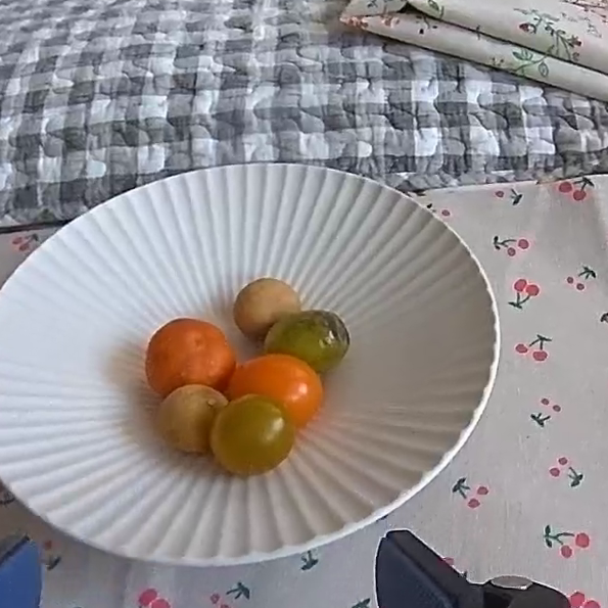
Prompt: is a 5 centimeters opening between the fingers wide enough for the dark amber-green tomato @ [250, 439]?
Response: Yes

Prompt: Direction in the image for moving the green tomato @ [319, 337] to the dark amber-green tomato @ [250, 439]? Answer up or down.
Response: down

